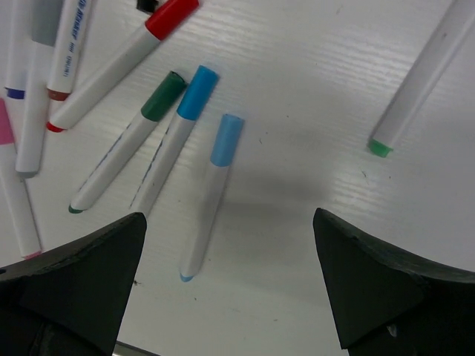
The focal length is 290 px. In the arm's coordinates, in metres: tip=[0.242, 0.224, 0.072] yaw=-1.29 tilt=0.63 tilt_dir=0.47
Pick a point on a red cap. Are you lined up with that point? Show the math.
Red cap: pixel (171, 15)
Spot straight below the gripper: (240, 192)
Offset right in the picture ≈ -0.034 m
Offset up in the picture ≈ 0.102 m
Picture right, in the arm's axes = (cos(yaw), sin(yaw)) = (cos(-1.29), sin(-1.29)) = (0.277, -0.961)
Picture up, in the arm's axes = (-sin(yaw), cos(yaw)) = (0.961, 0.277)
Move = offset right · picture right + offset up · picture up = -0.034 · (0.277, -0.961) + 0.102 · (0.961, 0.277) = (0.089, 0.061) m
Target = tip + move = (0.242, 0.224) + (0.089, 0.061) = (0.331, 0.285) m
Distance to move = √(0.089² + 0.061²) = 0.108 m
Lined up (within 0.02 m)? 0.108 ≥ 0.02, so no
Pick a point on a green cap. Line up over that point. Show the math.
Green cap: pixel (174, 84)
Spot straight below the gripper: (240, 192)
Offset right in the picture ≈ -0.036 m
Offset up in the picture ≈ 0.068 m
Picture right, in the arm's axes = (cos(yaw), sin(yaw)) = (cos(-1.29), sin(-1.29)) = (0.277, -0.961)
Picture up, in the arm's axes = (-sin(yaw), cos(yaw)) = (0.961, 0.277)
Move = offset right · picture right + offset up · picture up = -0.036 · (0.277, -0.961) + 0.068 · (0.961, 0.277) = (0.055, 0.053) m
Target = tip + move = (0.242, 0.224) + (0.055, 0.053) = (0.297, 0.277) m
Distance to move = √(0.055² + 0.053²) = 0.076 m
Lined up to begin with (within 0.02 m)? 0.076 ≥ 0.02, so no
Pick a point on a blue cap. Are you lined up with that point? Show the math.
Blue cap: pixel (197, 96)
Spot straight below the gripper: (240, 192)
Offset right in the picture ≈ -0.022 m
Offset up in the picture ≈ 0.060 m
Picture right, in the arm's axes = (cos(yaw), sin(yaw)) = (cos(-1.29), sin(-1.29)) = (0.277, -0.961)
Picture up, in the arm's axes = (-sin(yaw), cos(yaw)) = (0.961, 0.277)
Move = offset right · picture right + offset up · picture up = -0.022 · (0.277, -0.961) + 0.060 · (0.961, 0.277) = (0.052, 0.038) m
Target = tip + move = (0.242, 0.224) + (0.052, 0.038) = (0.294, 0.262) m
Distance to move = √(0.052² + 0.038²) = 0.064 m
Lined up (within 0.02 m)? 0.064 ≥ 0.02, so no
